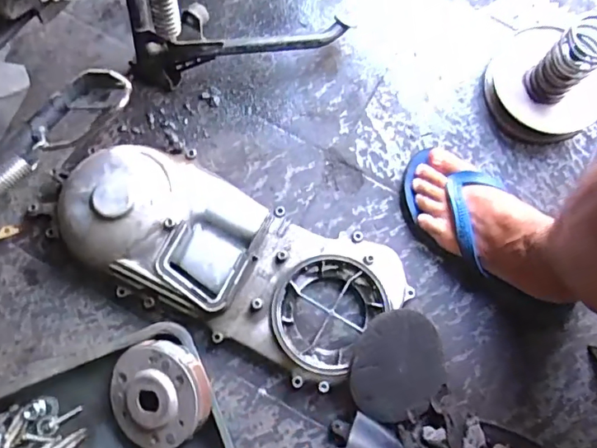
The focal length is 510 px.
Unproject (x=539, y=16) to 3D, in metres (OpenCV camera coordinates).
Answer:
(0.343, -0.296, 0.720)

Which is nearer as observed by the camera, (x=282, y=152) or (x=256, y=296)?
(x=256, y=296)

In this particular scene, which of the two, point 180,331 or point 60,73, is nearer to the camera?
point 180,331

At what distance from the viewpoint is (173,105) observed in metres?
0.680

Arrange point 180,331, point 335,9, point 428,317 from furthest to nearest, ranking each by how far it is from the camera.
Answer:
1. point 335,9
2. point 428,317
3. point 180,331

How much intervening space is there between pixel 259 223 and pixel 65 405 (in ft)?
1.022

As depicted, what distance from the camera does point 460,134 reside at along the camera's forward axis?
680 mm

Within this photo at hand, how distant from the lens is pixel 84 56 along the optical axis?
68.4cm

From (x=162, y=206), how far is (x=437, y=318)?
0.361 m

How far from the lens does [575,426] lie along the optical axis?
0.602m

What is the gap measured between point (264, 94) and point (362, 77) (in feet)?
0.449

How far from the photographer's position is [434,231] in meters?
0.626

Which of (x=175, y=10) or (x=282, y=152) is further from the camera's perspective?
(x=282, y=152)

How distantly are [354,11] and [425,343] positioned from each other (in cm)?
46.4

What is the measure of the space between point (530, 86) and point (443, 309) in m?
0.318

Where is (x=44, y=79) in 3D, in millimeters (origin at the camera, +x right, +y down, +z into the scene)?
(-345, -196, 687)

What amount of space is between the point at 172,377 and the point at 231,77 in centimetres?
39.7

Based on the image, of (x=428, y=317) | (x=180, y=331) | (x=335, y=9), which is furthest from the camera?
(x=335, y=9)

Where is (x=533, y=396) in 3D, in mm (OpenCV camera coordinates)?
(285, 209, 612)

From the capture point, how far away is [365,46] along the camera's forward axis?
0.703m

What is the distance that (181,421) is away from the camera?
1.769ft

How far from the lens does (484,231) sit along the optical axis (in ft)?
1.953

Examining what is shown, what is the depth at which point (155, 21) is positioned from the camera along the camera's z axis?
22.68 inches
